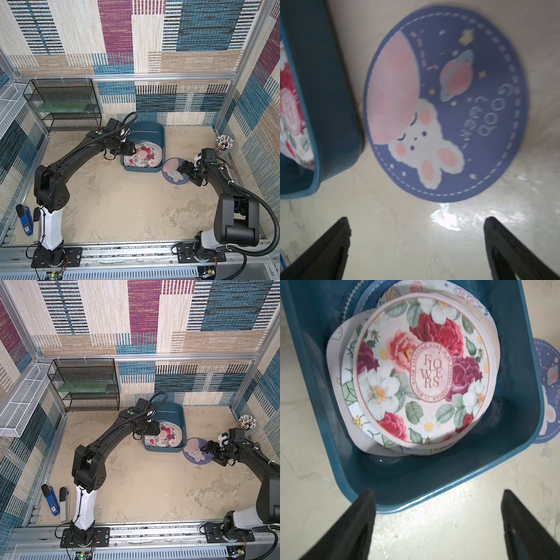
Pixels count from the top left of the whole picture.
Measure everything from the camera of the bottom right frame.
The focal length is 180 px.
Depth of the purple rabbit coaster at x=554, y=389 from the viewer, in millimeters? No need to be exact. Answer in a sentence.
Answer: The purple rabbit coaster at x=554, y=389 is at a depth of 329 mm.
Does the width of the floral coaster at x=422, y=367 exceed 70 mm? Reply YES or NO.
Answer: YES
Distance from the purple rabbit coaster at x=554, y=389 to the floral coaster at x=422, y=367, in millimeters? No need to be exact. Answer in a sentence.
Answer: In the real scene, the floral coaster at x=422, y=367 and the purple rabbit coaster at x=554, y=389 are separated by 254 mm, point to point.
